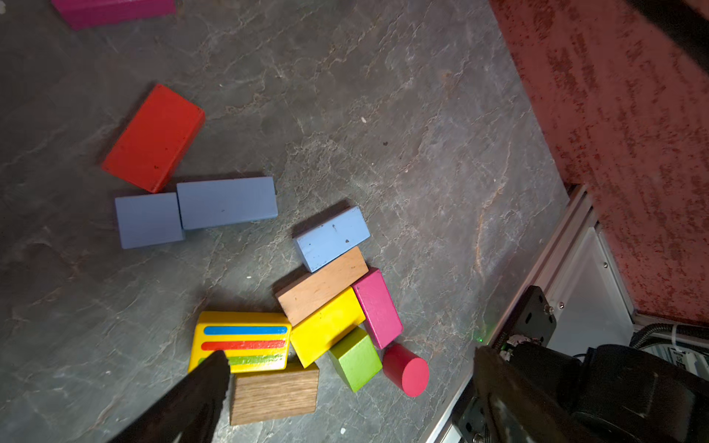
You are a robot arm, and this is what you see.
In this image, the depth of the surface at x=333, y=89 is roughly 0.226 m.
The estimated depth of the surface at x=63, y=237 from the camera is 0.145 m.
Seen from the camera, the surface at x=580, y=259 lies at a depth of 0.396 m.
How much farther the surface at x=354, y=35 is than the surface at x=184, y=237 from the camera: 0.079 m.
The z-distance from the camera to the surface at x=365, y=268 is 0.214 m.
